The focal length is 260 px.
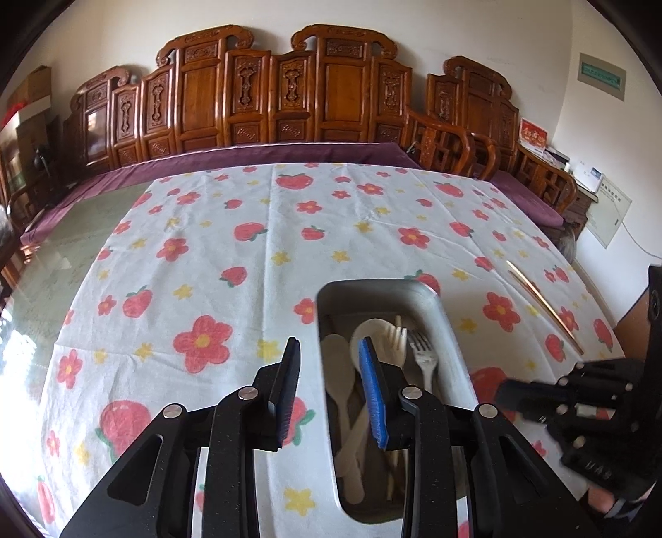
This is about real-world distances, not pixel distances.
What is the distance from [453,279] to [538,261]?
0.274 m

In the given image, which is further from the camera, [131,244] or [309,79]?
[309,79]

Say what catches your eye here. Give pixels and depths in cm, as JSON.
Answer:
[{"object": "grey metal tray", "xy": [449, 331], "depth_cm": 21.2}, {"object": "metal fork", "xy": [426, 360], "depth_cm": 22.6}, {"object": "single chopstick", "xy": [546, 306], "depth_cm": 31.4}, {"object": "flowered tablecloth", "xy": [248, 248], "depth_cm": 34.8}]

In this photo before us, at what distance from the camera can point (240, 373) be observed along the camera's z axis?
0.224m

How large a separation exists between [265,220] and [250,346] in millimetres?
229

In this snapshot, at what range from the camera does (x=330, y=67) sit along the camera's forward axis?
890 millimetres

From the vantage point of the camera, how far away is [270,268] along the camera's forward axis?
32.3 centimetres

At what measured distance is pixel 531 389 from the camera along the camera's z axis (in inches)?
4.45

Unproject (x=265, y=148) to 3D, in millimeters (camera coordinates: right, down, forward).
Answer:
(-286, -580, 979)

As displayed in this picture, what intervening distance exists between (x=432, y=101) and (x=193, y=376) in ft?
4.876

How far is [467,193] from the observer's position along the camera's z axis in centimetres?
57.2

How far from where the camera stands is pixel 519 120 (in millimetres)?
1057

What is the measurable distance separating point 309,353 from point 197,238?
25.9cm

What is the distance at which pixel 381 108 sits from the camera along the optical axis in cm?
103.2

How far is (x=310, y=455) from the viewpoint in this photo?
178mm

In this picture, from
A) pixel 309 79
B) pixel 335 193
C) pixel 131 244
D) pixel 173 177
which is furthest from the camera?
pixel 309 79

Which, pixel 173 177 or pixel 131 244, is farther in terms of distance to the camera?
pixel 173 177

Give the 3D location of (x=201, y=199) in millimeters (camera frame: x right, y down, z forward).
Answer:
(-256, -163, 442)
